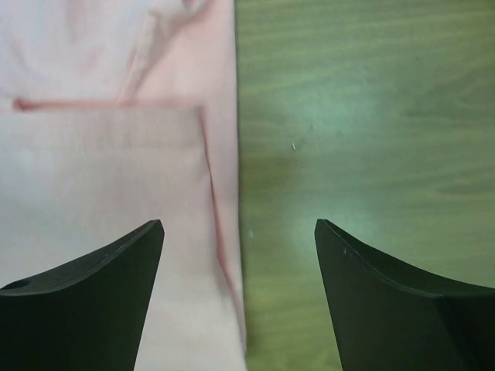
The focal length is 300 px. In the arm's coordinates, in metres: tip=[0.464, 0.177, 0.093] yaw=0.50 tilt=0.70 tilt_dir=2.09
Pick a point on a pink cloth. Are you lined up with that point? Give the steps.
Pink cloth: pixel (91, 171)
Going straight down, the gripper lands at: (243, 195)
Gap right in the image ~ -0.111 m
Gap up in the image ~ 0.020 m
Image right, in the arm's axes = (cos(yaw), sin(yaw)) = (cos(0.50), sin(0.50)) = (0.878, 0.479)
Image up, in the arm's axes = (-sin(yaw), cos(yaw)) = (-0.479, 0.878)
Move = gap right * image right + gap up * image up = -0.111 * (0.878, 0.479) + 0.020 * (-0.479, 0.878) = (-0.107, -0.036) m
Goal = tip + move = (0.464, 0.177) + (-0.107, -0.036) = (0.357, 0.141) m
Distance to move = sqrt((-0.107)**2 + (-0.036)**2) = 0.113 m
Lined up (within 0.02 m)? 0.113 >= 0.02, so no
